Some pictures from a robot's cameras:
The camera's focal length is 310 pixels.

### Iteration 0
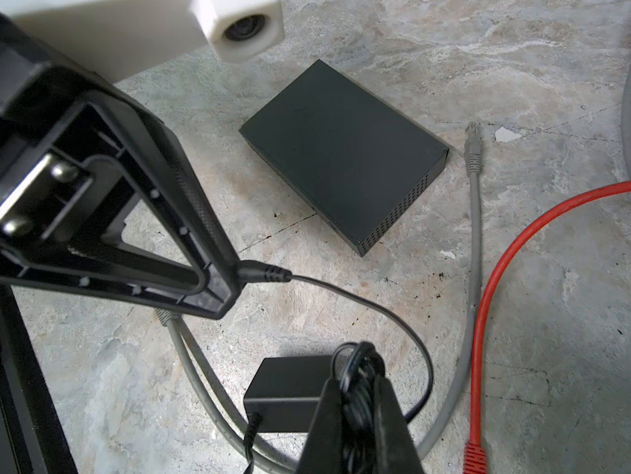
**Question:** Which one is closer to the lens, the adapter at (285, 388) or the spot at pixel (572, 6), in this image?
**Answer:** the adapter at (285, 388)

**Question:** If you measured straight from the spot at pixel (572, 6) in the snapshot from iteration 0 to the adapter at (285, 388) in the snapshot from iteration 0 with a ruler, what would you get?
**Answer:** approximately 16.0 inches


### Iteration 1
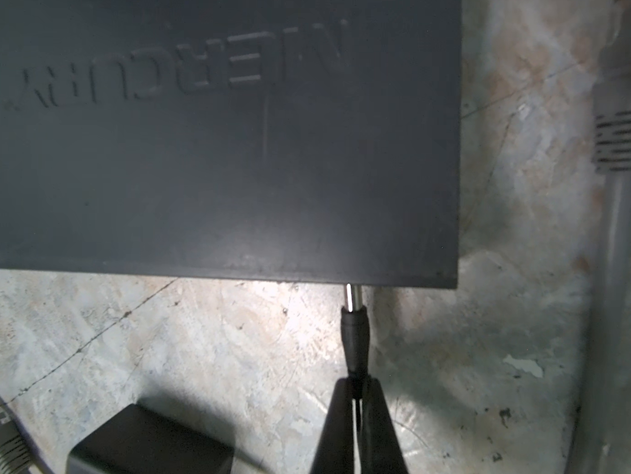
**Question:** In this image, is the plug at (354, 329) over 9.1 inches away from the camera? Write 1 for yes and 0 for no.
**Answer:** 0

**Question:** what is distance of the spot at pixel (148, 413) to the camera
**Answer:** approximately 5.5 inches

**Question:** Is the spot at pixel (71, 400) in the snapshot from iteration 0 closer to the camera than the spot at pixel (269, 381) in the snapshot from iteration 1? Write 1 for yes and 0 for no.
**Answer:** 0


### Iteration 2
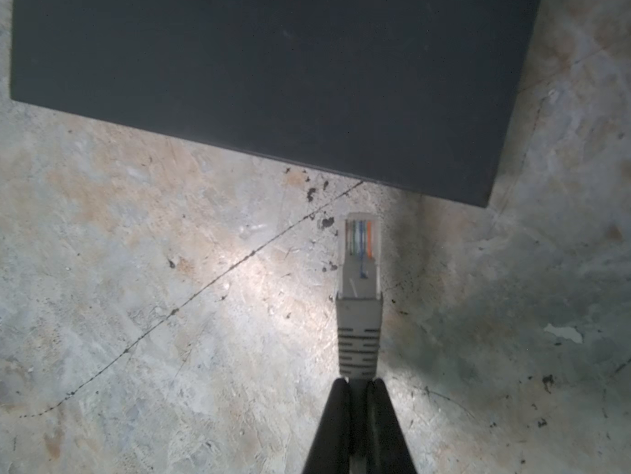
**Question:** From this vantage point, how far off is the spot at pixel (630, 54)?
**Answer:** approximately 2.9 inches


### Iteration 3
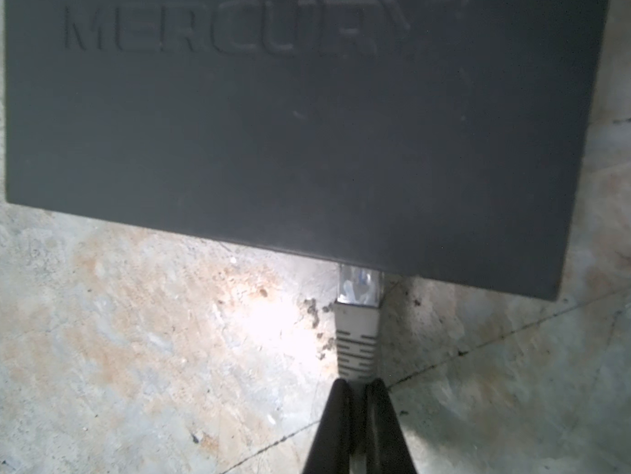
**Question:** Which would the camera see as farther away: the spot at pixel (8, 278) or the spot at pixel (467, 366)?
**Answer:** the spot at pixel (8, 278)

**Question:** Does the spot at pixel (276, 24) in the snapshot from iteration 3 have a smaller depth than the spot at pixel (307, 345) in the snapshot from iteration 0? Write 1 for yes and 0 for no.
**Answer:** 1

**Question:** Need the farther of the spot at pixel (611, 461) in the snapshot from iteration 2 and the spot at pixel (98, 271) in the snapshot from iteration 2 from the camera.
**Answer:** the spot at pixel (98, 271) in the snapshot from iteration 2

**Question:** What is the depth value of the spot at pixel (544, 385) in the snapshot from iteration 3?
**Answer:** approximately 3.2 inches

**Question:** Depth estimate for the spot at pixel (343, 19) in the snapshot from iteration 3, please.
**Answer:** approximately 2.7 inches

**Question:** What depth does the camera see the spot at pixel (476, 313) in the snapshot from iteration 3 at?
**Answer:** approximately 3.4 inches

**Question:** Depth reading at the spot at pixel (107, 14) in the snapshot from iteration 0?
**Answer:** approximately 4.3 inches

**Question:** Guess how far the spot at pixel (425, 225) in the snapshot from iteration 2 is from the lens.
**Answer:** approximately 4.0 inches

